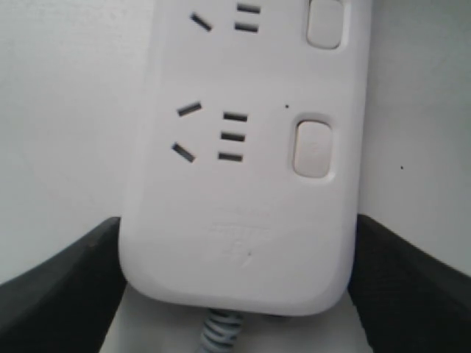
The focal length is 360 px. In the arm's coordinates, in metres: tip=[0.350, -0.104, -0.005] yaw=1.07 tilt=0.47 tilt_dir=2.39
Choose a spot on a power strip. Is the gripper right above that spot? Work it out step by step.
Power strip: at (243, 221)
Where the gripper would land: (239, 256)
Offset right in the picture ~ -0.001 m
Offset up in the picture ~ 0.012 m
Picture right, in the arm's axes = (cos(yaw), sin(yaw)) = (cos(1.07), sin(1.07)) = (0.480, 0.877)
Picture up, in the arm's axes = (-sin(yaw), cos(yaw)) = (-0.877, 0.480)
Move = offset right * picture right + offset up * picture up = -0.001 * (0.480, 0.877) + 0.012 * (-0.877, 0.480) = (-0.011, 0.005) m
Goal = tip + move = (0.350, -0.104) + (-0.011, 0.005) = (0.339, -0.099) m
Distance to move = sqrt((-0.011)**2 + 0.005**2) = 0.012 m
Lined up (within 0.02 m)? 0.012 < 0.02, so yes
